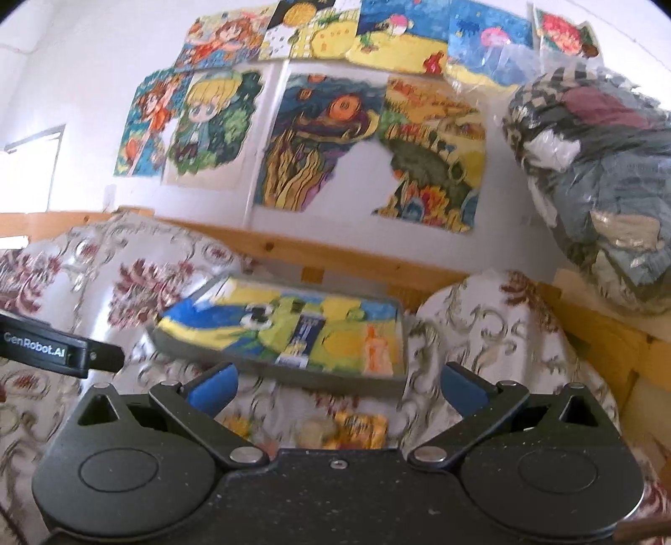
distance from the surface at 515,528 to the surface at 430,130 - 77.0 cm
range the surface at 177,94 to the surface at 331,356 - 88.2 cm
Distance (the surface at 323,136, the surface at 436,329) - 51.8 cm
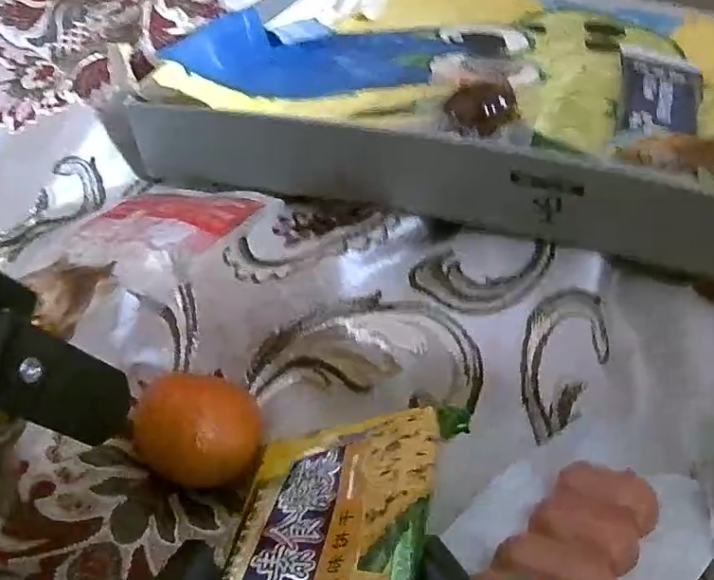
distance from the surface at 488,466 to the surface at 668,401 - 6.0 cm
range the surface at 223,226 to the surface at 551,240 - 11.6 cm
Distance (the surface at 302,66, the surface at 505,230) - 16.6 cm
